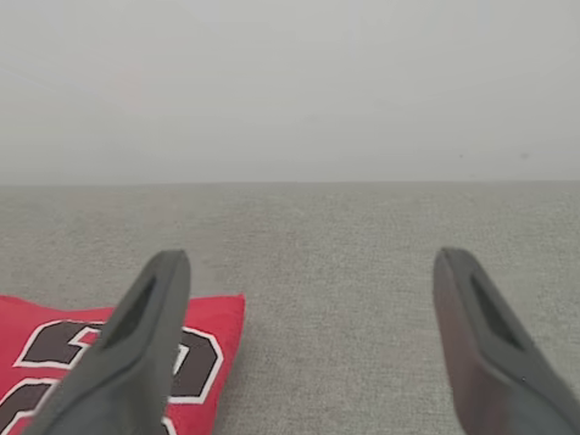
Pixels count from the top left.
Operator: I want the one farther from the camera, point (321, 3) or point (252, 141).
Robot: point (252, 141)
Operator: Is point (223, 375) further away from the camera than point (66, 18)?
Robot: no
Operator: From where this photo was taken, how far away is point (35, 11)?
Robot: 60.4 cm
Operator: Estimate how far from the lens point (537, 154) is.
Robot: 63.9 cm
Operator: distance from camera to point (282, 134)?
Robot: 65.7 cm
